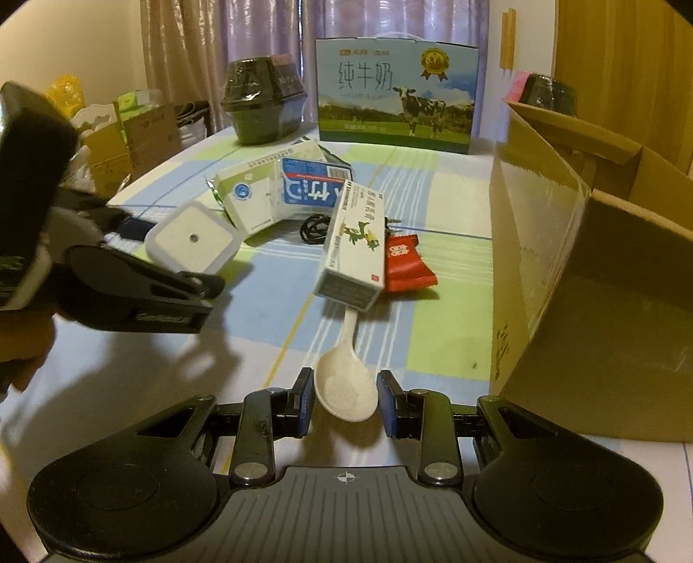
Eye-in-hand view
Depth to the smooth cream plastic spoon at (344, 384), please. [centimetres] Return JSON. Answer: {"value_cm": 15.0}
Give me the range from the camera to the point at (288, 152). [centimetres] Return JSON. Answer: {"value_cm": 31.0}
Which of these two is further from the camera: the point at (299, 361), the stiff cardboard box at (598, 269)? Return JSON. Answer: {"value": "point at (299, 361)"}
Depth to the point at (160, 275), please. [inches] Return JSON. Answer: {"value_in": 6.1}
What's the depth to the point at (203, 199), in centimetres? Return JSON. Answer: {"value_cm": 37.9}
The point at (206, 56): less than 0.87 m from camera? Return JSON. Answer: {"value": false}
